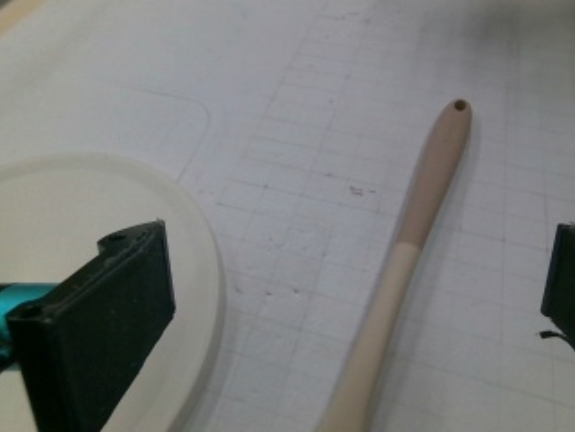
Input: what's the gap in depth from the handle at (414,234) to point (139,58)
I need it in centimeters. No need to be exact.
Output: 13
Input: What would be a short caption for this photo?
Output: Gripper over a two-tone utensil and pale round plate
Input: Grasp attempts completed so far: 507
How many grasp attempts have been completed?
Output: 507 grasp attempts
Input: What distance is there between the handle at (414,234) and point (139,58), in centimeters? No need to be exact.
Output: 27
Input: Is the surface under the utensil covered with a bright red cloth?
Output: No, the surface is whitish with faint grid lines.
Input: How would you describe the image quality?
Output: Slightly soft and grainy, with dull lighting
